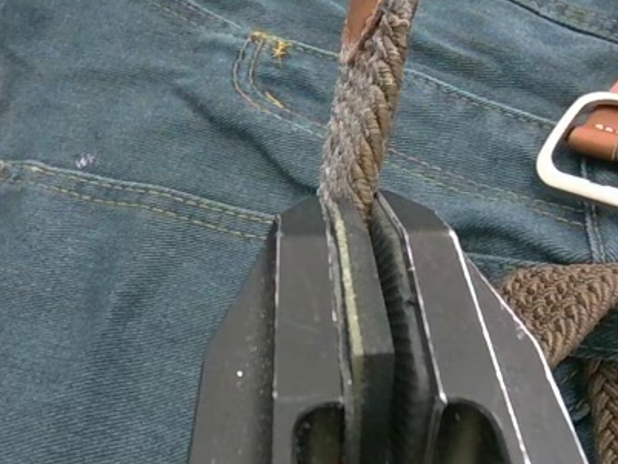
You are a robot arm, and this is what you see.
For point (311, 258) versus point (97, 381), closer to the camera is point (311, 258).
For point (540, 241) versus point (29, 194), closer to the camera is point (540, 241).
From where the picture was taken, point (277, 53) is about twenty-four centimetres away.
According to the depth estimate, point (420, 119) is twenty-two centimetres from the camera.
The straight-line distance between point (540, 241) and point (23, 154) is nineteen centimetres.
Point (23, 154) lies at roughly twenty-three centimetres from the camera.
